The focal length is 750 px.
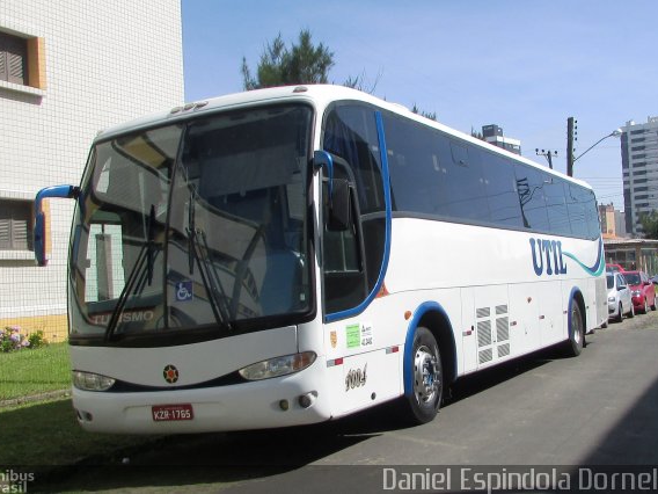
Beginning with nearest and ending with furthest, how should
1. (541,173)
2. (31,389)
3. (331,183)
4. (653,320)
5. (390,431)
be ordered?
(331,183)
(390,431)
(31,389)
(541,173)
(653,320)

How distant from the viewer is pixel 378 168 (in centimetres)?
780

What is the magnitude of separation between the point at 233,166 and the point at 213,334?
150 centimetres

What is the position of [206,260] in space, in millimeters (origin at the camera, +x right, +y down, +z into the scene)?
(-1042, 113, 6348)

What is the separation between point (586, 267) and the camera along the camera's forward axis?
15857 mm

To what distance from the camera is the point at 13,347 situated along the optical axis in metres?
14.4

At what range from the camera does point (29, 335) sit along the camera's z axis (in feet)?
49.4

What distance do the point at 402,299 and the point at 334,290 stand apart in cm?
149

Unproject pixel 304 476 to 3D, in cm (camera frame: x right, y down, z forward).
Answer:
(-21, 196, 638)

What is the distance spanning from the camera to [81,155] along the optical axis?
1663cm

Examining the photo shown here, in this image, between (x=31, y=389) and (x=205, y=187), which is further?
(x=31, y=389)

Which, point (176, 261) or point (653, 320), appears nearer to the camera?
point (176, 261)

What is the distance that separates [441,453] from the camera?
6.82 m

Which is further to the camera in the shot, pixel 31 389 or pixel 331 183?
pixel 31 389

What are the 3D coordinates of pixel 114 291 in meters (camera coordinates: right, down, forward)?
(-1.93, 0.40, 6.68)

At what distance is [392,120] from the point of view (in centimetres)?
845

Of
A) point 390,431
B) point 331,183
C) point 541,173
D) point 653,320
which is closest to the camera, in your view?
point 331,183

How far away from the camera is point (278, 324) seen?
20.2 ft

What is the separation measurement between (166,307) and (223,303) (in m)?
0.55

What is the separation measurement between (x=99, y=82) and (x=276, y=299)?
41.1ft

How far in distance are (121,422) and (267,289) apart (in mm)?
1863

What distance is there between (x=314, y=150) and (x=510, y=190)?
619 centimetres

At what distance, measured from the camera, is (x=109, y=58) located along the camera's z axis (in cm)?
1723
